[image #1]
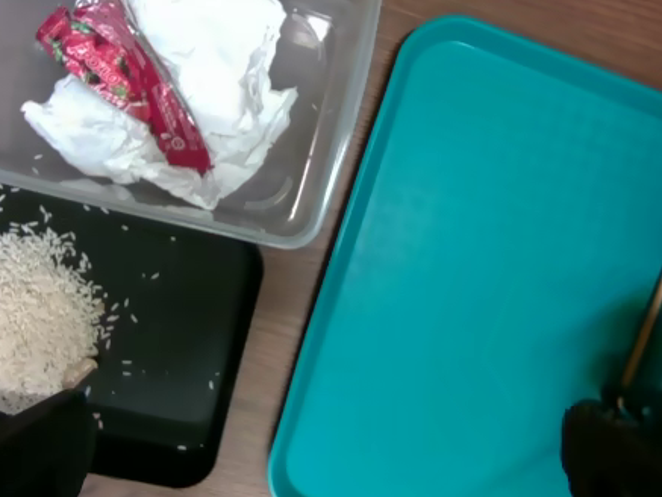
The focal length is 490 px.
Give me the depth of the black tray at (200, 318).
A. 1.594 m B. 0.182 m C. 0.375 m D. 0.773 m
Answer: C. 0.375 m
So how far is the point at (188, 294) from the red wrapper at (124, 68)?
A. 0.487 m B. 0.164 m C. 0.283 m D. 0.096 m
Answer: B. 0.164 m
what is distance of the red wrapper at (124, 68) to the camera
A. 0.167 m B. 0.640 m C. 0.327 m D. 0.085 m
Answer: C. 0.327 m
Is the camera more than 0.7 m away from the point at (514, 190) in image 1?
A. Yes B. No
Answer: B. No
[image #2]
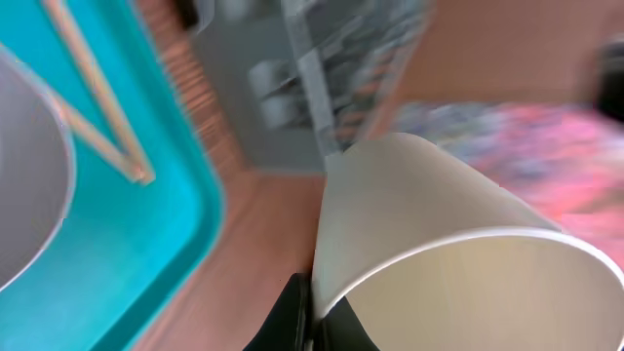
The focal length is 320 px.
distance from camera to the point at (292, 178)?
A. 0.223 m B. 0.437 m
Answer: B. 0.437 m
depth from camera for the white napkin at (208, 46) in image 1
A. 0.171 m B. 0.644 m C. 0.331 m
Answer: C. 0.331 m
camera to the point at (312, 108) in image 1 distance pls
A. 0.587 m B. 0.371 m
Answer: B. 0.371 m
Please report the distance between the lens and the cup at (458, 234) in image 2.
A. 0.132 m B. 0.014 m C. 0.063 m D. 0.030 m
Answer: C. 0.063 m
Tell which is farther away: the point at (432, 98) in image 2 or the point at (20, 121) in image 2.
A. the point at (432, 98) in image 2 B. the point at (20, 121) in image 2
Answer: A. the point at (432, 98) in image 2
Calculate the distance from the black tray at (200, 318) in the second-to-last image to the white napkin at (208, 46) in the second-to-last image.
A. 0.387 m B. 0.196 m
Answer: B. 0.196 m
